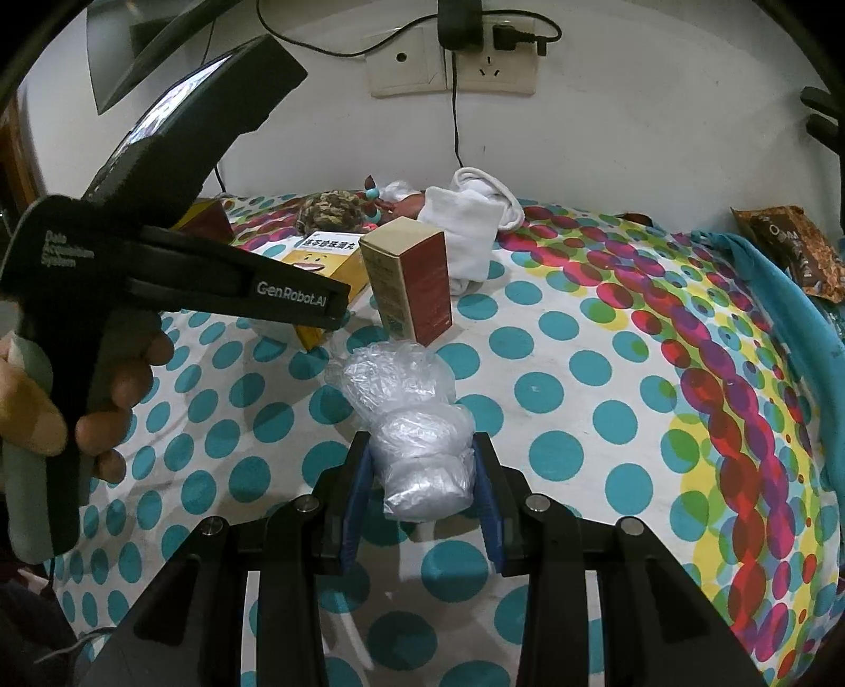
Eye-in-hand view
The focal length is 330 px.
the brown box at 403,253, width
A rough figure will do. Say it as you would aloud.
Four centimetres.

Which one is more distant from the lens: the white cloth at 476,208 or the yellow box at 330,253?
The yellow box.

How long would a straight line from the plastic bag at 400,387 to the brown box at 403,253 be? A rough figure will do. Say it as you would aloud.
Five centimetres.

